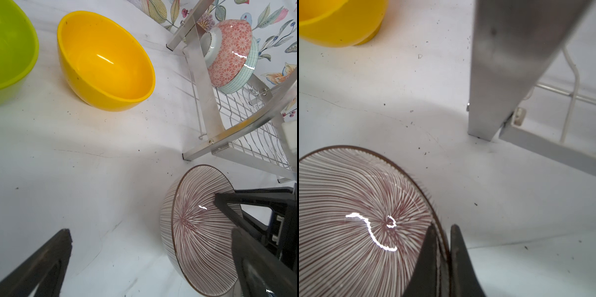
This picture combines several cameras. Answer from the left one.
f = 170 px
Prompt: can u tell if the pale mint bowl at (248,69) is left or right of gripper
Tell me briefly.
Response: Going by the photo, right.

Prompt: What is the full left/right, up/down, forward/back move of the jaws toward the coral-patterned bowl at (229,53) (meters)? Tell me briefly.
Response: Shift 0.139 m to the right, 0.089 m up and 0.264 m forward.

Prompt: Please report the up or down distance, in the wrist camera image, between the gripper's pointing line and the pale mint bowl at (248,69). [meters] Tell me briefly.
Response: Moving 0.065 m up aligns it.

